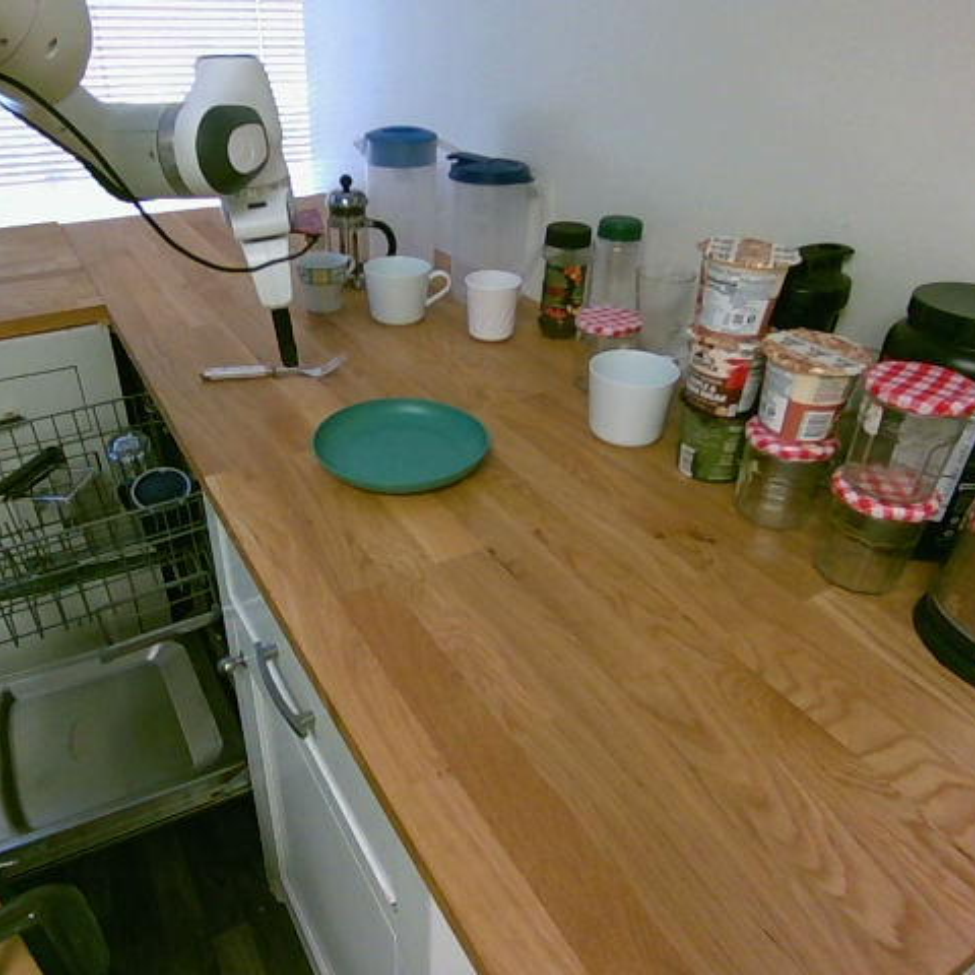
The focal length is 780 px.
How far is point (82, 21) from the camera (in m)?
0.60
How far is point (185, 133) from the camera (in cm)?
76.8
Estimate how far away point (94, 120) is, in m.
0.78
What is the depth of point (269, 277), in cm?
88.1
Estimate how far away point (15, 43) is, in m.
0.56
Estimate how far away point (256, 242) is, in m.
0.87
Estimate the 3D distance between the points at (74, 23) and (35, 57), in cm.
4.1
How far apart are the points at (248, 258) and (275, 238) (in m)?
0.04
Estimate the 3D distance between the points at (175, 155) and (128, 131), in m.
0.06
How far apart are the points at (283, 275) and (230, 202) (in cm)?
10.4
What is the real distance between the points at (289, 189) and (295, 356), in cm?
19.8
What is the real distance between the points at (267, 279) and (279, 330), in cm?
8.9
